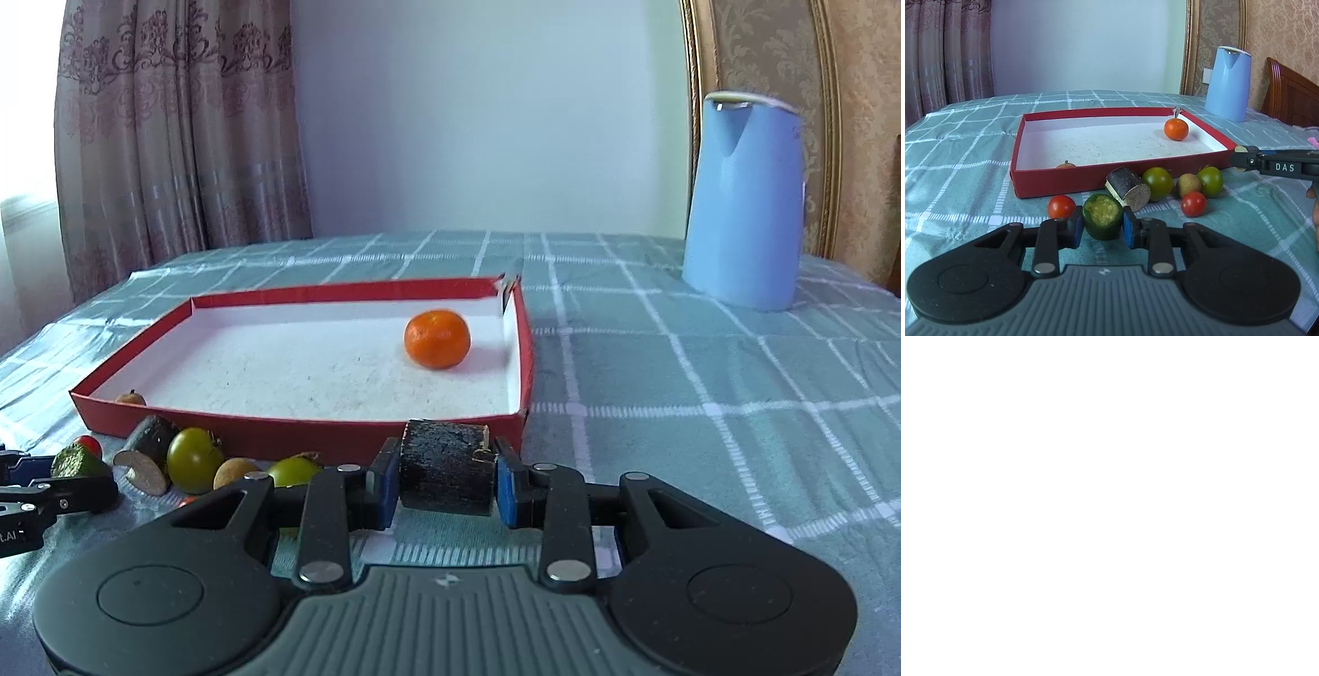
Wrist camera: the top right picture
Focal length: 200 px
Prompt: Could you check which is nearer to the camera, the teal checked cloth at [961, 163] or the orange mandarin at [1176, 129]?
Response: the teal checked cloth

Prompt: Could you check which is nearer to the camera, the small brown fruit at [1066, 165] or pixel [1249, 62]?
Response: the small brown fruit at [1066, 165]

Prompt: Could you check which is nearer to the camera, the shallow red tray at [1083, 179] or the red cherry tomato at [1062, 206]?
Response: the red cherry tomato

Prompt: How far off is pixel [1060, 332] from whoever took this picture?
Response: 4 centimeters

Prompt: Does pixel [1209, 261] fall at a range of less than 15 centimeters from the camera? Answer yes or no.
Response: yes

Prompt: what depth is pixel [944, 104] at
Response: 69 centimeters

